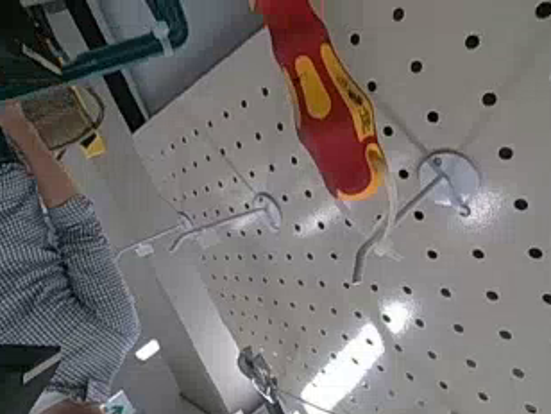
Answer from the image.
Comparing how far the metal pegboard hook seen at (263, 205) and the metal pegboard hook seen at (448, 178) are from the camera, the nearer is the metal pegboard hook seen at (448, 178).
